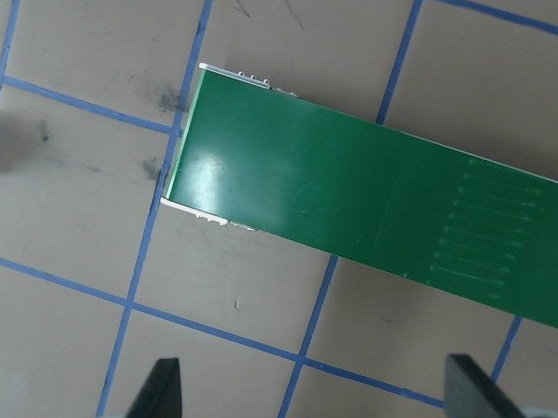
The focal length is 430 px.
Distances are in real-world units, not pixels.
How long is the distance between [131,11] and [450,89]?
402mm

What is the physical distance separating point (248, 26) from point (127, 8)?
153mm

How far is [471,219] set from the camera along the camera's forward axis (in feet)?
1.520

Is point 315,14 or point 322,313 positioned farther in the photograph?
point 322,313

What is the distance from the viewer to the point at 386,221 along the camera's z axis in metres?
0.470

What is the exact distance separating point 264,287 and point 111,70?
0.338 m

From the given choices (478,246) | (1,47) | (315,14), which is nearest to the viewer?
(478,246)

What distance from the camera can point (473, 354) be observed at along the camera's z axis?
1.807 feet

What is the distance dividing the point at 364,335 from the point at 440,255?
15.8 centimetres

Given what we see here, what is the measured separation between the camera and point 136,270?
0.574 metres

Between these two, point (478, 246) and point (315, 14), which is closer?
point (478, 246)

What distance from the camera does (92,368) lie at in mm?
595

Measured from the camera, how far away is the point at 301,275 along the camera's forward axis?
557 millimetres

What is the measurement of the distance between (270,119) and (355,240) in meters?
0.162

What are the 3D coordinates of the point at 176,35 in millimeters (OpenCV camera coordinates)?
(-127, -216, 534)

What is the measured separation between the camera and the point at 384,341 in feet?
1.831

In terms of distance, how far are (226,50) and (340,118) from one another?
7.00 inches

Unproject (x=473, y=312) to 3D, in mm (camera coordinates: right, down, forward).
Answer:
(245, 131, 545)

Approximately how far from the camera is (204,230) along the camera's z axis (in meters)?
0.560

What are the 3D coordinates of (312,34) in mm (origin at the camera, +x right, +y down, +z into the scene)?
(41, -211, 521)

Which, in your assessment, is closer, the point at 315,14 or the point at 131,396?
the point at 315,14

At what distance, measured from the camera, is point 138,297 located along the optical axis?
0.578 metres

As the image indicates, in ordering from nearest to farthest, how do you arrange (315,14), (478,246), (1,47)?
(478,246), (315,14), (1,47)
